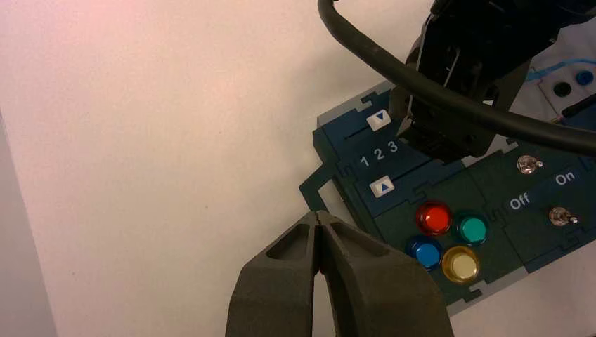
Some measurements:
Give the depth of pixel 382,180 relative to the camera.

276 millimetres.

What is the depth value of pixel 266,217?

378 millimetres.

What's the depth to pixel 74,65?

419 millimetres.

Tell me how far it is between pixel 275,90 and pixel 235,150.

93 millimetres.

which of pixel 527,106 and pixel 235,150 does the camera see from farther away

Pixel 235,150.

